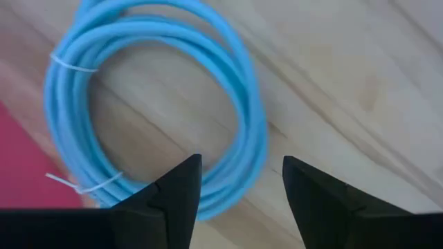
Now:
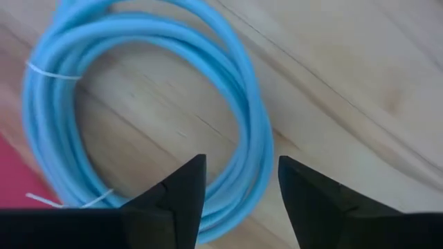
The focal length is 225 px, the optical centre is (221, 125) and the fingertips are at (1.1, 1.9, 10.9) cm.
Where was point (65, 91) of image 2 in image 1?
[82, 81]
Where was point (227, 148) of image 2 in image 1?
[227, 136]
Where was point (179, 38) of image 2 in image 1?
[186, 39]
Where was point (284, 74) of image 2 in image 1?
[278, 73]
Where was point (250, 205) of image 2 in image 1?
[246, 186]
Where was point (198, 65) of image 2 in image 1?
[203, 63]
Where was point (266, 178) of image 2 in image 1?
[260, 164]
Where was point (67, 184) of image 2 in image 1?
[83, 165]
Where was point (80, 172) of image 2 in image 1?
[92, 155]
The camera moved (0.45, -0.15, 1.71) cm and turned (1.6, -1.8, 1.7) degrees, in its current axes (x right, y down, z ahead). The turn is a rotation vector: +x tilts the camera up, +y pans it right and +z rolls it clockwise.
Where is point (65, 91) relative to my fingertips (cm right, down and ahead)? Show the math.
In image 1: (82, 81)
Lens distortion: small
Without the rotation = (82, 81) rotated by (-1.6, 1.8, -1.7) degrees = (91, 92)
Disparity in x = 91 - 65 = 26 px
Pixels from centre = 91 - 221 = -130 px
Depth = (focal length · move right - pixels from centre · move ahead) / disparity = (225 · 0.45 - (-130) · 1.71) / 26 = (101.25 - (-222.3)) / 26 = 323.55 / 26 = 12.4 cm
Right of the camera = (x - centre x) · depth / focal length = (65 - 221) · 12.4 / 225 = -8.6 cm
Down from the camera = (y - centre y) · depth / focal length = (91 - 125) · 12.4 / 225 = -1.9 cm
From the fingertips = (right, down, depth) - fingertips = (-8.6, -1.9, 12.4) - (1.1, 1.9, 10.9) = (-9.7, -3.8, 1.5) cm
Between the fingers? no
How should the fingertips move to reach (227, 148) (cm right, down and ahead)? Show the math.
In image 1: (227, 136)
Lens distortion: small
Without the rotation = (227, 136) rotated by (-1.6, 1.8, -1.7) degrees = (235, 142)
Disparity in x = 235 - 227 = 8 px, too small to triangulate
Estimated depth ≈ 13.0 cm
Right of the camera = (x - centre x) · depth / focal length = (227 - 221) · 13.0 / 225 = 0.3 cm
Down from the camera = (y - centre y) · depth / focal length = (148 - 125) · 13.0 / 225 = 1.3 cm
From the fingertips = (right, down, depth) - fingertips = (0.3, 1.3, 13.0) - (1.1, 1.9, 10.9) = (-0.8, -0.6, 2.1) cm
Between the fingers? no
